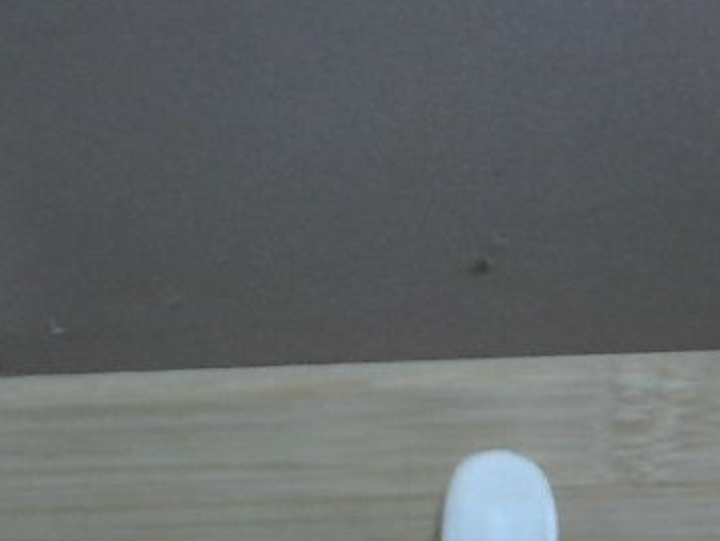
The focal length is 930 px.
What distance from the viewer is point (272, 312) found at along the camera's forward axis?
165 millimetres

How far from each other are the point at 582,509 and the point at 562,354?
0.094 ft

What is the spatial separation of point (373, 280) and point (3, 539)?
0.074 m

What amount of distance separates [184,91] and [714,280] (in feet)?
0.324

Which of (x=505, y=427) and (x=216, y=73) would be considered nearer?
(x=505, y=427)

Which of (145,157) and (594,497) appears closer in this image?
(594,497)

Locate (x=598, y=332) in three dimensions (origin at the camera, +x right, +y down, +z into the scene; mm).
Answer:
(42, 11, 161)

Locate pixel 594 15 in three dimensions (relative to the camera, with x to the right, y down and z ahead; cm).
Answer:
(4.1, -4.4, 16.3)

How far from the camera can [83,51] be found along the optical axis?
0.168 meters

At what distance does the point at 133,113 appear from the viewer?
0.167 m

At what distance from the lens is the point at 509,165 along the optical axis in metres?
0.163

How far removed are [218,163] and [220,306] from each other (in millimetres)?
25

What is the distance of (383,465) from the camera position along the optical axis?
0.146m

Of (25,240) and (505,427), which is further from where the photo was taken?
(25,240)

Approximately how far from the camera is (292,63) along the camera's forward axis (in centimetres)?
16.6

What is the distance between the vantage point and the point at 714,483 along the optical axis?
144mm

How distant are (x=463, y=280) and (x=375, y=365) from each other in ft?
0.082

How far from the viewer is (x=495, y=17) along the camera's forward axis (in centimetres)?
16.4

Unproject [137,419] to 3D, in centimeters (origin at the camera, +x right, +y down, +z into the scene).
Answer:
(-3.6, 2.4, 14.9)

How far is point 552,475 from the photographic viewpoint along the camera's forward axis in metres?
0.145

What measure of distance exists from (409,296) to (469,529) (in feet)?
0.139
